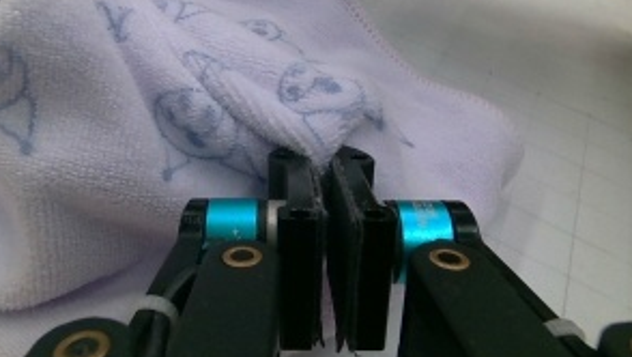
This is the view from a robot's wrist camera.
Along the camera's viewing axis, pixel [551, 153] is 8.2 in out.
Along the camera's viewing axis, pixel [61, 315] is 3.8 in out.
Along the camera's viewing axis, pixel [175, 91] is 4.1 in out.
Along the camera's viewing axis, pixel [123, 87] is 3.7 in out.
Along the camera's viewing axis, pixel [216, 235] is 3.2 in out.
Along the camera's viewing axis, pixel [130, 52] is 4.0 in out.
